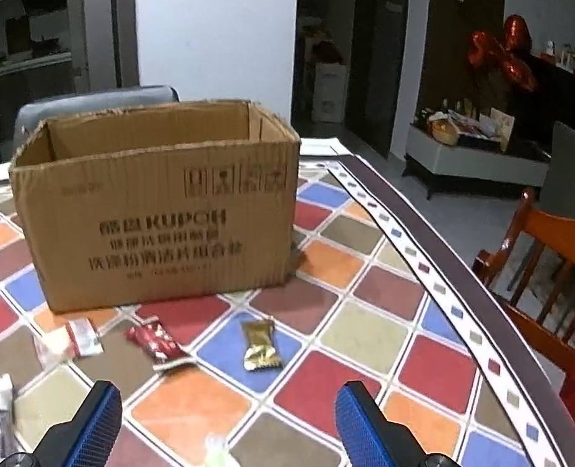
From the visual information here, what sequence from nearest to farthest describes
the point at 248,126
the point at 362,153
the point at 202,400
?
1. the point at 202,400
2. the point at 248,126
3. the point at 362,153

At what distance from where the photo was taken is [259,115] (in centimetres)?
39.0

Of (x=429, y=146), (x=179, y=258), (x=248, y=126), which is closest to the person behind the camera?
(x=179, y=258)

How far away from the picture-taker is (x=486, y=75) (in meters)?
2.30

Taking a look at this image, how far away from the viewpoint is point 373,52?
3.05 m

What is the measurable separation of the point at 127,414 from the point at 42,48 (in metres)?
3.81

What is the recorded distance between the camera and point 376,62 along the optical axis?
2.99 meters

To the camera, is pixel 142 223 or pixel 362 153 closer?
pixel 142 223

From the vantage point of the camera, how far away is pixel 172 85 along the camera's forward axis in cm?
134.2

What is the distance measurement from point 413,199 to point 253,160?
2.23 metres

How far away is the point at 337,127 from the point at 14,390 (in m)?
3.58

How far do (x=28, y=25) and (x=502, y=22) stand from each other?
3993mm

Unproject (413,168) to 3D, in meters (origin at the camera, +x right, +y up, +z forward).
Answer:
(0.897, 0.473, 2.603)

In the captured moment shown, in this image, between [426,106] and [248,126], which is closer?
[248,126]

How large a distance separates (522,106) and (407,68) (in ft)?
3.10

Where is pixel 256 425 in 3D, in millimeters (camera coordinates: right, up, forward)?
(-19, -133, 244)

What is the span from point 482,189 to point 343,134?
1333mm

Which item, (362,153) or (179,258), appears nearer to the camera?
(179,258)

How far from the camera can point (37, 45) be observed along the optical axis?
2.76 metres

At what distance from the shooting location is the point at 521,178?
2444mm

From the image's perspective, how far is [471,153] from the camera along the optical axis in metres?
2.24

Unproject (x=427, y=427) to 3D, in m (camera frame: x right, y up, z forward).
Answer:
(0.112, -0.142, 0.253)

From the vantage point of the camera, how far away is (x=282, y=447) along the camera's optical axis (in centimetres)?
23.1
